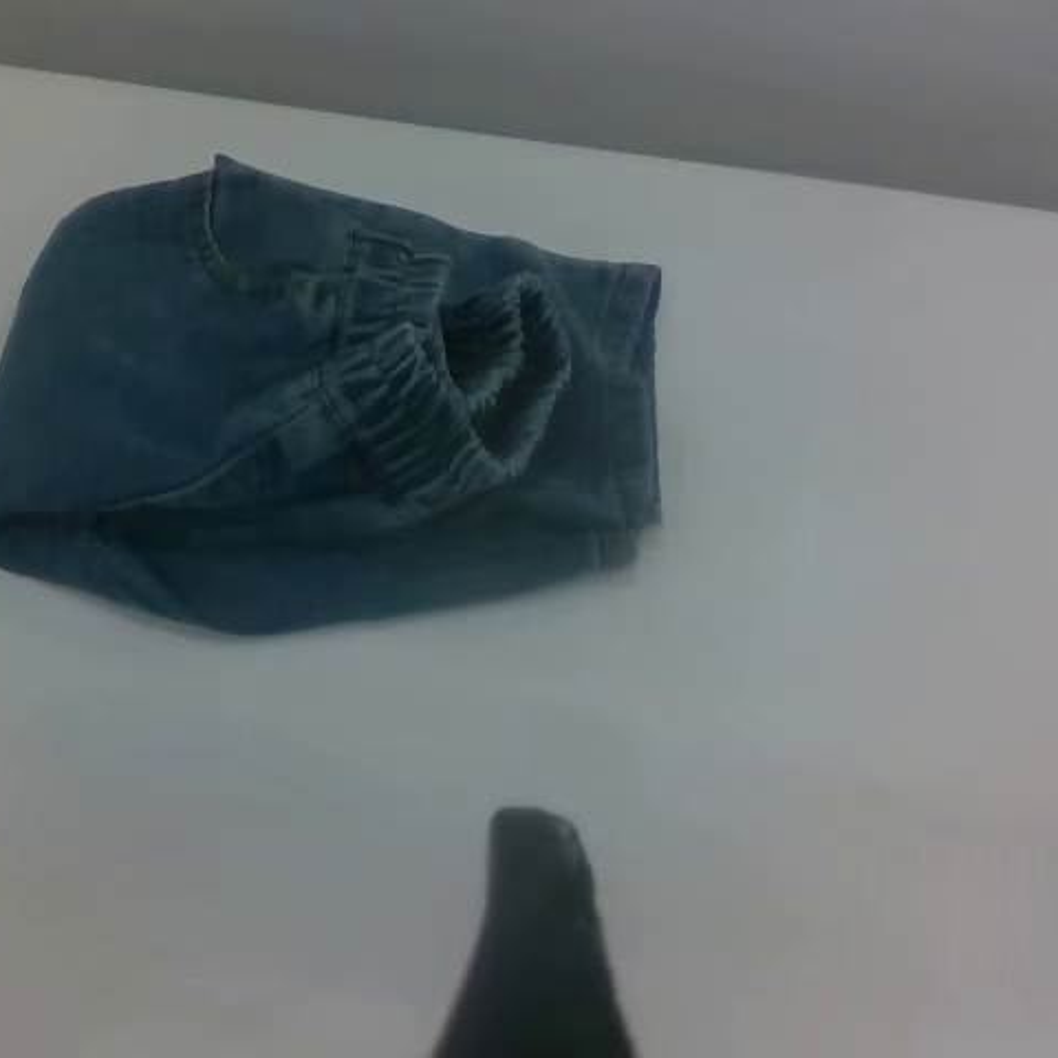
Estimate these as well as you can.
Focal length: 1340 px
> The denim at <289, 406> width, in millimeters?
304 millimeters
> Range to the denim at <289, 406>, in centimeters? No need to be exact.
56 centimeters
